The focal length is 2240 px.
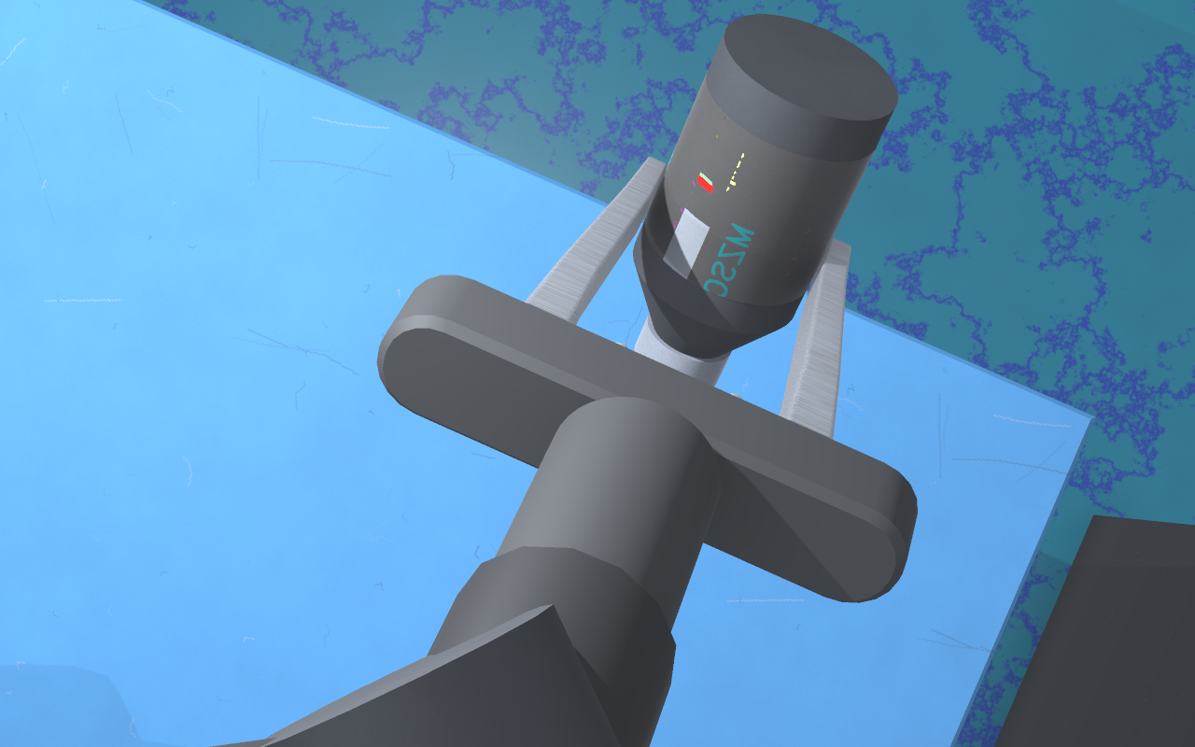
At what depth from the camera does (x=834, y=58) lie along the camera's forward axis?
68.6 cm

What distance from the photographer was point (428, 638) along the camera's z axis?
982 mm

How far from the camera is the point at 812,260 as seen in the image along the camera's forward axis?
27.40 inches

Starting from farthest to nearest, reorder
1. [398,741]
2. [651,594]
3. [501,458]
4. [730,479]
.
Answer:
1. [501,458]
2. [730,479]
3. [651,594]
4. [398,741]

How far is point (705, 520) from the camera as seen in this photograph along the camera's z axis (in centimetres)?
56.9

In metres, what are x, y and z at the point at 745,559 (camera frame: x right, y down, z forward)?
(0.040, 0.050, 0.601)

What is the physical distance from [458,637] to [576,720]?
0.163ft

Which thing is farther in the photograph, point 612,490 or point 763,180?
point 763,180

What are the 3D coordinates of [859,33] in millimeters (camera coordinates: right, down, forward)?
(203, -264, 1733)

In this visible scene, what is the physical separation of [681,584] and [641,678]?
4.9 centimetres

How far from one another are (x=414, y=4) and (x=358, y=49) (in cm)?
5.6

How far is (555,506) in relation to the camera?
54.0 centimetres

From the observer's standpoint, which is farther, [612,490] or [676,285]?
[676,285]

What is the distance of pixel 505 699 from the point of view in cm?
44.7

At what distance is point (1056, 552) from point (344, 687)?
869 millimetres

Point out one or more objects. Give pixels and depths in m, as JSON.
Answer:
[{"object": "bottle", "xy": [755, 188], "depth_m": 0.671}]

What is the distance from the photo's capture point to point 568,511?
53.7cm

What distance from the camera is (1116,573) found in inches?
61.84
